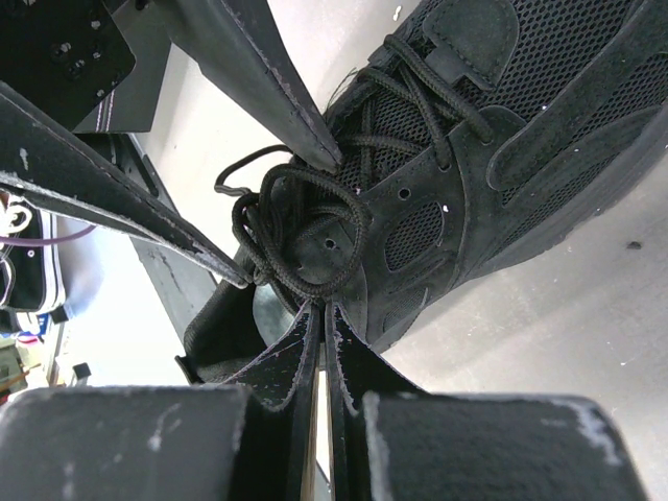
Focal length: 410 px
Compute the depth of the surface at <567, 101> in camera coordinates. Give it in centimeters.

Its depth is about 12.1 centimeters.

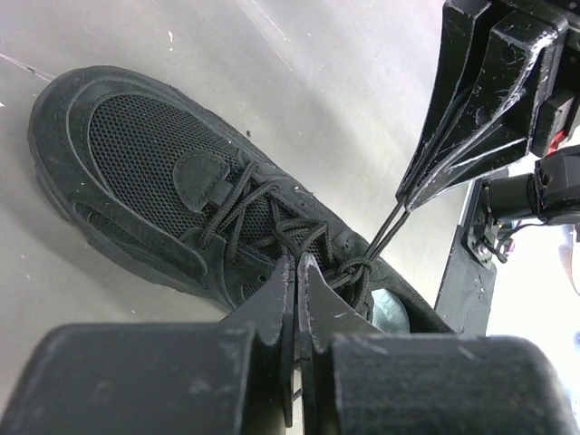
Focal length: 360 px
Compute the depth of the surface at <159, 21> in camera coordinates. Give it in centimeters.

Its depth is about 23.5 centimeters.

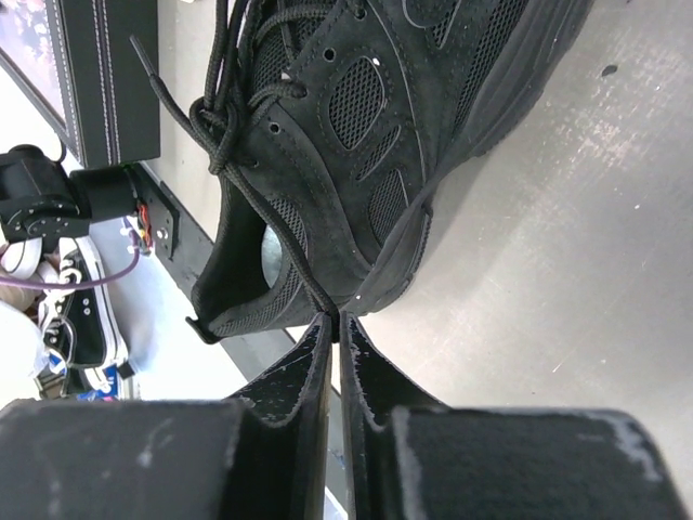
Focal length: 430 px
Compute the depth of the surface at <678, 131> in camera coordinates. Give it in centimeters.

Its depth is about 15.0 centimeters.

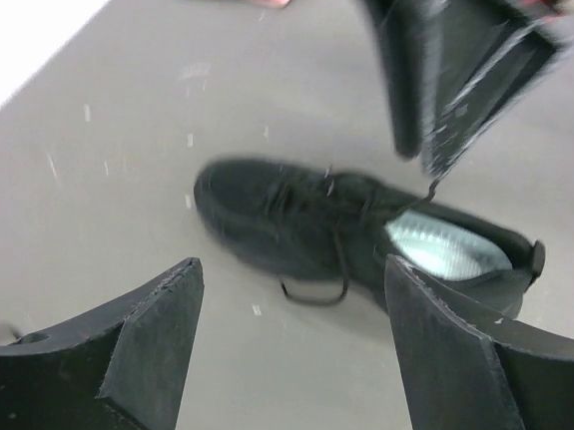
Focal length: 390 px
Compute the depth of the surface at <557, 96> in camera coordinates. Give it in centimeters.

Its depth is about 40.8 centimeters.

